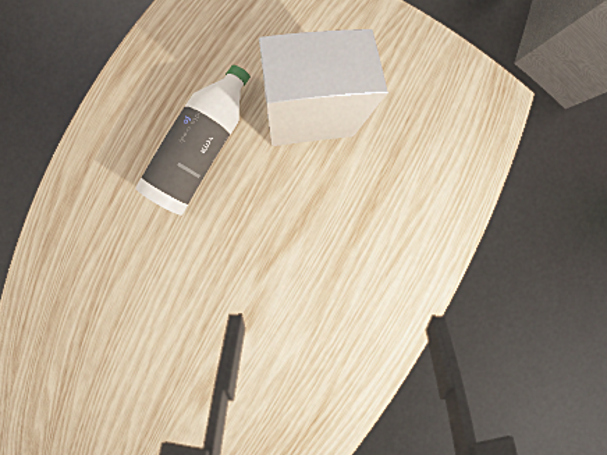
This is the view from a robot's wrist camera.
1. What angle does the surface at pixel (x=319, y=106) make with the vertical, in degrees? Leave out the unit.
0
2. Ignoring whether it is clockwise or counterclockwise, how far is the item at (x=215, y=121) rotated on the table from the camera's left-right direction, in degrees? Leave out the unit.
60
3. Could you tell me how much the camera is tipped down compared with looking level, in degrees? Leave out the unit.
86
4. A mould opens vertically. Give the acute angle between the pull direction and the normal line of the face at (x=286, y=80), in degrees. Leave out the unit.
0
